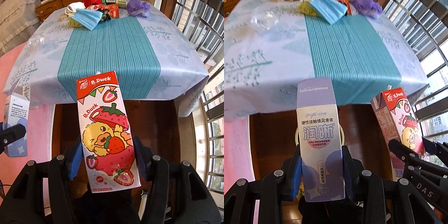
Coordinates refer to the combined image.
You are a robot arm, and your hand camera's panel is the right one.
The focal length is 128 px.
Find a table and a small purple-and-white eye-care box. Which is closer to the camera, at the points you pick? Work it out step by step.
Table: at (250, 63), depth: about 19.3 cm
Small purple-and-white eye-care box: at (320, 142), depth: about 10.0 cm
Depths: 10.0 < 19.3
Answer: small purple-and-white eye-care box
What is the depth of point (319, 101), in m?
0.109
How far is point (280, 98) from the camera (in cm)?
24.1
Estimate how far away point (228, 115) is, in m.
0.258
